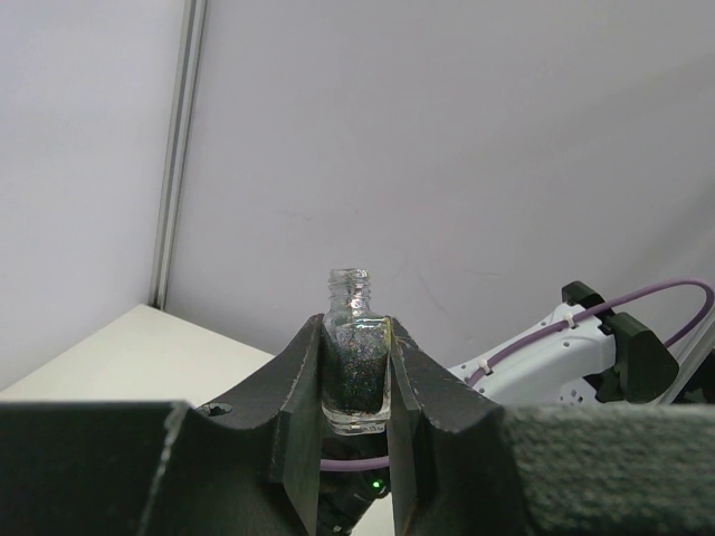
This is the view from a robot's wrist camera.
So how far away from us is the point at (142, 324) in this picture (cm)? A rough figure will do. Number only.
87
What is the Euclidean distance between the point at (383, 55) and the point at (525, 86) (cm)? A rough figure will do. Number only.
23
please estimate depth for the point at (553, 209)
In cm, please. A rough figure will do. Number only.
74
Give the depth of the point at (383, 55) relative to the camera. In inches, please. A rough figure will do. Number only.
28
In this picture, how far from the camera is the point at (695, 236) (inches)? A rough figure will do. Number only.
28
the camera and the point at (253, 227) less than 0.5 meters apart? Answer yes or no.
no
